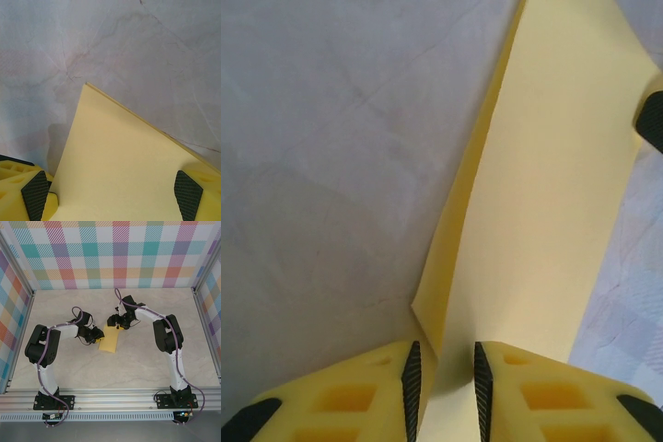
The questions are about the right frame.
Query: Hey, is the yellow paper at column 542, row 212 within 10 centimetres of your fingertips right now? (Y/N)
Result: Y.
